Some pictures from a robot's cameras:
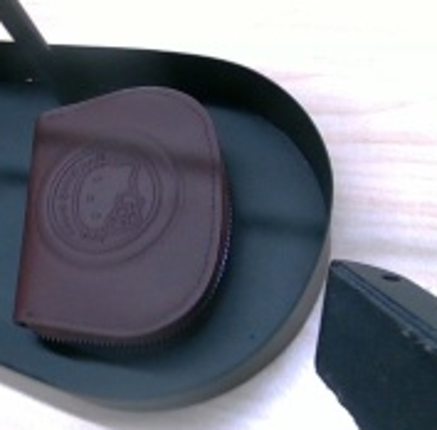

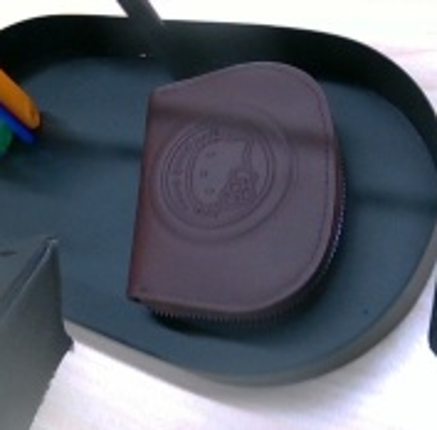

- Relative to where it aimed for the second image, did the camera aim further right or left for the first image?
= right
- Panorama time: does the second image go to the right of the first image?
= no
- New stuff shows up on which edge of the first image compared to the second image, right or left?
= right
